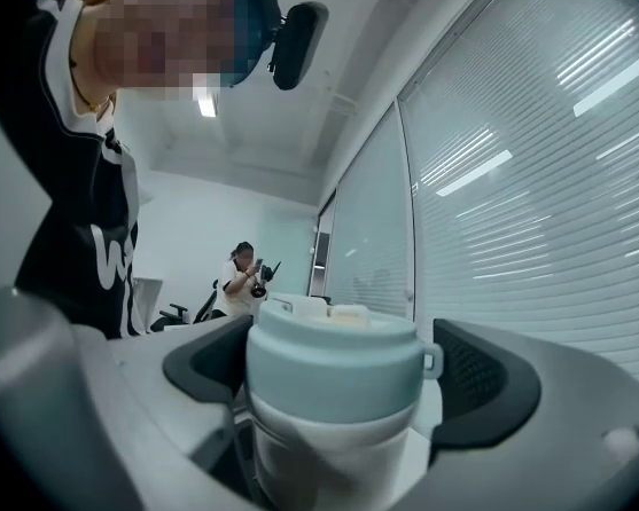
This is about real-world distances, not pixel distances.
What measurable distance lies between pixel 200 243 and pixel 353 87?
9.408 ft

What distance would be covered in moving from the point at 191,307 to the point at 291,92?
311.5 cm

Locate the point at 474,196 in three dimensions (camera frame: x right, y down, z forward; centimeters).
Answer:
(43.5, -16.0, 36.4)

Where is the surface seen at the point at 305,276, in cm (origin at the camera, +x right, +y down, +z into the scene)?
(-19.8, 30.4, 249.5)

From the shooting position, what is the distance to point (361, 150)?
4.218 feet

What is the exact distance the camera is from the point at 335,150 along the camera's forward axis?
230.2 cm

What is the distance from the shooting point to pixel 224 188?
245.0cm

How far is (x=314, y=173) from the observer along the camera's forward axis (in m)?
2.822

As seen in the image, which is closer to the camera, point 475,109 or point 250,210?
point 475,109

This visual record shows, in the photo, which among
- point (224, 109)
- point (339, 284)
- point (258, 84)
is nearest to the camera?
point (339, 284)

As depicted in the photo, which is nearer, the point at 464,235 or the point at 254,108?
the point at 464,235

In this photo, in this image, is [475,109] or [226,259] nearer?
[475,109]

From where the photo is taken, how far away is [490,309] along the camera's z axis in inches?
11.58

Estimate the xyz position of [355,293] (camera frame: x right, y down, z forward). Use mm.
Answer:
(205, 227, 998)

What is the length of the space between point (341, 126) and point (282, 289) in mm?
2479

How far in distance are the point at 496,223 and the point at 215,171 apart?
3.302 metres

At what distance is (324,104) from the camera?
5.548 ft

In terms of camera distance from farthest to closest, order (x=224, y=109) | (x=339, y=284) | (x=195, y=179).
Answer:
(x=195, y=179), (x=224, y=109), (x=339, y=284)

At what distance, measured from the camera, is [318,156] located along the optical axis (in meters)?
2.732

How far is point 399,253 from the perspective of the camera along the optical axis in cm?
65.8

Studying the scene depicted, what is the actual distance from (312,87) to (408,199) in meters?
2.130

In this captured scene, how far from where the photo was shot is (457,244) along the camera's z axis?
1.361 ft

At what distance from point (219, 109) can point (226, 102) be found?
14.2 cm
